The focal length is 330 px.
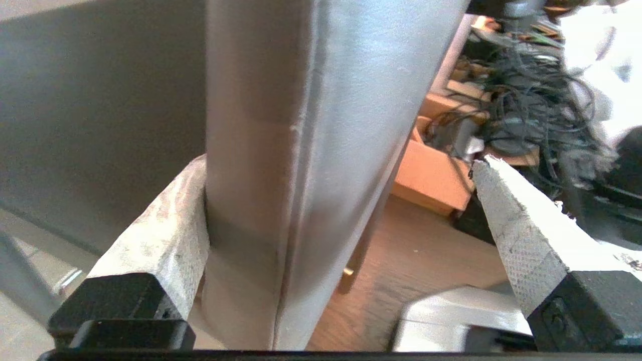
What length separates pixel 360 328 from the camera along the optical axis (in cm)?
74.5

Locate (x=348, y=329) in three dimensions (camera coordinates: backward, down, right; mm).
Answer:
(-738, 328, 59)

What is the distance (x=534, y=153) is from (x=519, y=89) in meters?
0.24

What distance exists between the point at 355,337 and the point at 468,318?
283mm

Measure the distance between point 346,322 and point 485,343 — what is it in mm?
321

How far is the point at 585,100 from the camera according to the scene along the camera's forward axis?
2.970 feet

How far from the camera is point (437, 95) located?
1.04m

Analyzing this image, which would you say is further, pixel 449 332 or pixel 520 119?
pixel 520 119

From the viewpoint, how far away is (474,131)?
958 millimetres

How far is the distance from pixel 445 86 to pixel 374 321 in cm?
76.3

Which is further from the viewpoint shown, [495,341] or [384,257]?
[384,257]

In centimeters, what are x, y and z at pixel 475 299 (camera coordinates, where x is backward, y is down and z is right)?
(-56.0, 19.8, 26.4)

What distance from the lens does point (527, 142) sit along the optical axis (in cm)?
85.8

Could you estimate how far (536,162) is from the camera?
0.81 meters

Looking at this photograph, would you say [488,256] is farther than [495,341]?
Yes

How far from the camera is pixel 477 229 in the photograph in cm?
91.4

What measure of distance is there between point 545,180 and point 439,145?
30.4 centimetres

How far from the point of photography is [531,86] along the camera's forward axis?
0.96 meters

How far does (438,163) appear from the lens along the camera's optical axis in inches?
34.16

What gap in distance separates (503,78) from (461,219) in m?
0.46

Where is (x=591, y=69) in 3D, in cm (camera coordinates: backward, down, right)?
(-91.4, -32.6, 76.3)
